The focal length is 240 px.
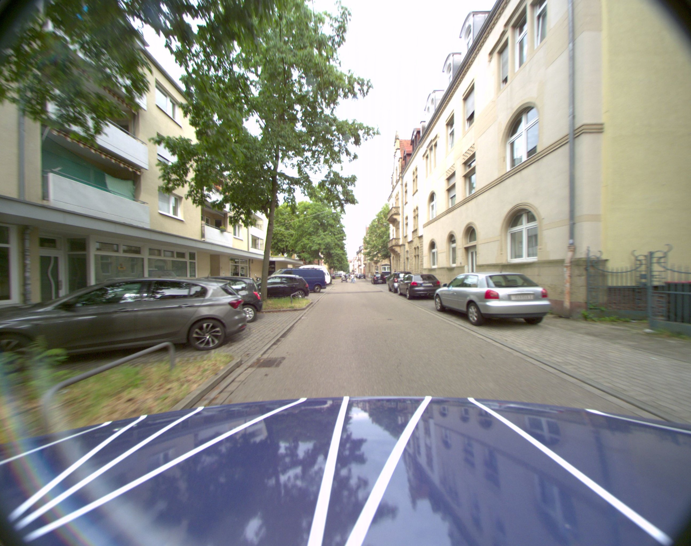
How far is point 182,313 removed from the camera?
15.2ft

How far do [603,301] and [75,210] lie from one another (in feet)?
54.8

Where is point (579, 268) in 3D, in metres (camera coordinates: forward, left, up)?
(6.76, -6.49, 0.21)

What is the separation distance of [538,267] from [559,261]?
0.74 metres

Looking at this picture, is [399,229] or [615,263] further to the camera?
[399,229]

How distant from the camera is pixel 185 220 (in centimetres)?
1459

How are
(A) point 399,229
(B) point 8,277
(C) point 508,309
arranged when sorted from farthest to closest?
1. (A) point 399,229
2. (B) point 8,277
3. (C) point 508,309

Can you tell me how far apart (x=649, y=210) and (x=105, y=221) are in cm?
1765

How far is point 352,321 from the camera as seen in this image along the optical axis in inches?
322

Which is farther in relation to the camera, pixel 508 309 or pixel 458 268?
pixel 458 268

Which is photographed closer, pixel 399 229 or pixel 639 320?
pixel 639 320

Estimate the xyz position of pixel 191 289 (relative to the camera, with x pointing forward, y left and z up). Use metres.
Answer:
(5.00, 3.20, -0.28)

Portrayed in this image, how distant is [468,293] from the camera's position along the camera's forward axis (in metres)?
6.83

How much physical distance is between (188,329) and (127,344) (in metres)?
0.90

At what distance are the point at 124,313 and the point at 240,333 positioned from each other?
6.49 feet

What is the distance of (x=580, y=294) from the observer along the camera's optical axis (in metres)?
6.74

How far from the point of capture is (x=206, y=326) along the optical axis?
4.99 meters

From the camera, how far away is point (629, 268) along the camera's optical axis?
6.51 meters

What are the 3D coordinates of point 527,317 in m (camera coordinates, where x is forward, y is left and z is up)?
(5.76, -4.30, -0.99)

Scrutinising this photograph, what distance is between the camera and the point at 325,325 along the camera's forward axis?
794cm

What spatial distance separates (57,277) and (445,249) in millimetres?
18731

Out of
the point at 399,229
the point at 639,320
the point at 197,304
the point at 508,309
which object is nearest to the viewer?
the point at 197,304

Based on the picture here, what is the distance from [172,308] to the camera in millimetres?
4753
